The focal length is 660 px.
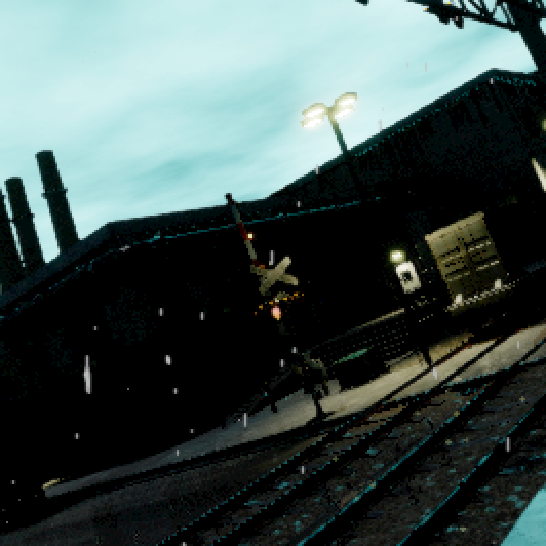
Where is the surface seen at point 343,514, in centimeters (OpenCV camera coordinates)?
(117, 347, 1093)

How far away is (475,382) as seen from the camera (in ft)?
56.4

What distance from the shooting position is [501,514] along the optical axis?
8846 mm

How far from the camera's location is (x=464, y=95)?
50639 mm

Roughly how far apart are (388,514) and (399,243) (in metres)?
29.9

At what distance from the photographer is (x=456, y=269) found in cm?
2395

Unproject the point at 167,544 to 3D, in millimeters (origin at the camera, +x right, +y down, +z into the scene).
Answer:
(-1831, 4828, 14065)

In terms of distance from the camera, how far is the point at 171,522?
17.6m

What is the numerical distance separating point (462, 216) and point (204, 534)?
32146 millimetres

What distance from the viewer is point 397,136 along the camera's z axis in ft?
183

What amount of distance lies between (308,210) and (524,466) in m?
35.0

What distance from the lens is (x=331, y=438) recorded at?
17609 mm

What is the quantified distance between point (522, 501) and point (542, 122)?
2083 inches

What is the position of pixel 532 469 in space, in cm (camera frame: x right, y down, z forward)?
(377, 268, 984)

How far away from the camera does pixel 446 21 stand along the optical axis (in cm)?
1367

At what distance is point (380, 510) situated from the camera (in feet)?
36.1
